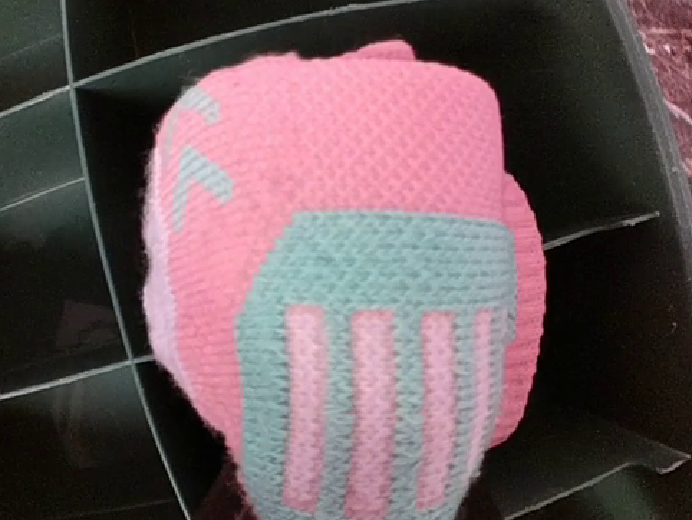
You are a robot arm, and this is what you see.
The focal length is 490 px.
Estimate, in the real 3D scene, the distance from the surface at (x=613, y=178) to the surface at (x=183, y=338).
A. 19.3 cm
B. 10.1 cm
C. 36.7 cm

B

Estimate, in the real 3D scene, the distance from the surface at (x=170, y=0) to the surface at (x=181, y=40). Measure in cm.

1.9 cm

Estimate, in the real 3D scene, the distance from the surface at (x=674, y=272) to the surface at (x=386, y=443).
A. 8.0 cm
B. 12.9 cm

A

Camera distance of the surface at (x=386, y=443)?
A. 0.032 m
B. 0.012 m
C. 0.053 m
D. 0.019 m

C

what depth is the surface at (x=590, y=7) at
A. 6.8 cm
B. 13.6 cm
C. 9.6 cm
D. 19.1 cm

C

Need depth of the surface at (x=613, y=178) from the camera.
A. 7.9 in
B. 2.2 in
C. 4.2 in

C

